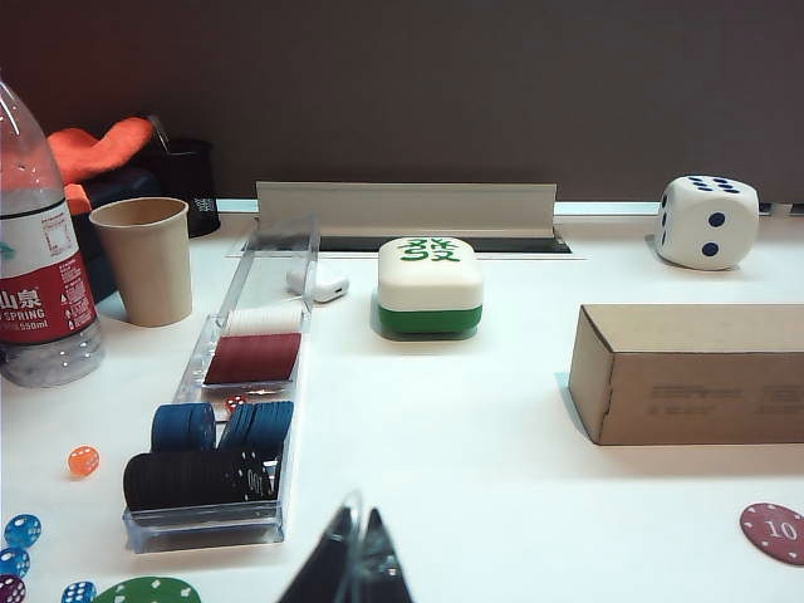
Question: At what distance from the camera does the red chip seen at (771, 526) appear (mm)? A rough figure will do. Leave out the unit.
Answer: 301

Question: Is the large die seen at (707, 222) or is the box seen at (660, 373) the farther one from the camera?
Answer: large die

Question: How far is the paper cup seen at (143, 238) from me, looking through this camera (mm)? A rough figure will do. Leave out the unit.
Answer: 442

